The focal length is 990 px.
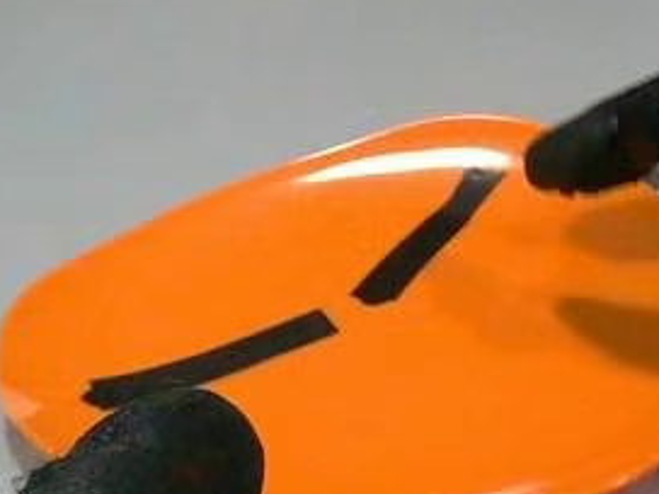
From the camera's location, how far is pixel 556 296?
0.339m

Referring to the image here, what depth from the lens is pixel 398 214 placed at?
0.402m

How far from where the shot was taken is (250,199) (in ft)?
1.386

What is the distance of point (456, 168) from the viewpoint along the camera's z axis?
0.415 meters

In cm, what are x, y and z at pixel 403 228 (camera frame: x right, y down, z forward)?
(3.0, -0.7, 39.4)

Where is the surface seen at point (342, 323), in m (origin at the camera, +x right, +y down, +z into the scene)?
(0.005, 0.027, 0.347)

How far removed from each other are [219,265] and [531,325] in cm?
12.8

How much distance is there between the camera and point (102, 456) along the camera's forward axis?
0.080 m

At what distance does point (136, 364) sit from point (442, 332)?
10.4 cm

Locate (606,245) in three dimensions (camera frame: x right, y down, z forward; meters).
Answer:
(0.100, -0.001, 0.348)

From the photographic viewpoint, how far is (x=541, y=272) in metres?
0.351

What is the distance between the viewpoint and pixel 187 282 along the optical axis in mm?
383

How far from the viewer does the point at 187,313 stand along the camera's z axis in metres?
0.366

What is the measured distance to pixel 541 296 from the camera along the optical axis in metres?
0.341
